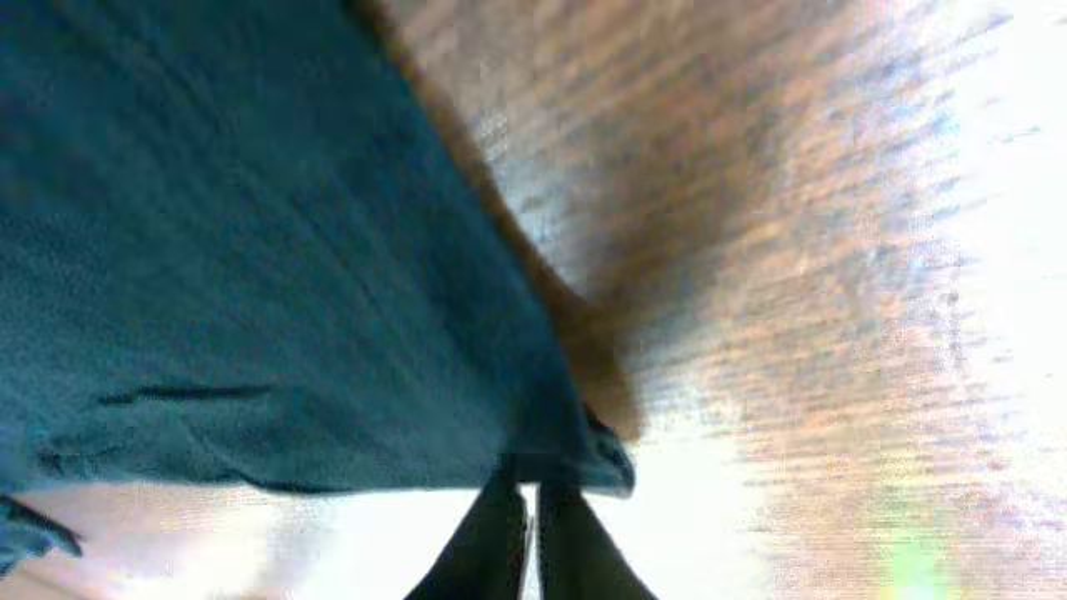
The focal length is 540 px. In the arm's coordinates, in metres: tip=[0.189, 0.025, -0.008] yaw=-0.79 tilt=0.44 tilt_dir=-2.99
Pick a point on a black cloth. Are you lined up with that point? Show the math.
Black cloth: at (275, 334)
Going straight down, the gripper lands at: (534, 475)
Gap right in the image ≈ -0.044 m
Gap up in the image ≈ 0.025 m
Image right, in the arm's axes = (cos(yaw), sin(yaw)) = (cos(-0.79), sin(-0.79)) = (0.704, -0.710)
Image up, in the arm's axes = (-sin(yaw), cos(yaw)) = (0.710, 0.704)
Move = gap right × image right + gap up × image up = -0.044 × (0.704, -0.710) + 0.025 × (0.710, 0.704) = (-0.013, 0.049) m
Goal = tip + move = (0.189, 0.025) + (-0.013, 0.049) = (0.176, 0.074) m
Length of the move = √((-0.013)² + 0.049²) = 0.051 m
Lined up (within 0.02 m)? 0.051 ≥ 0.02, so no
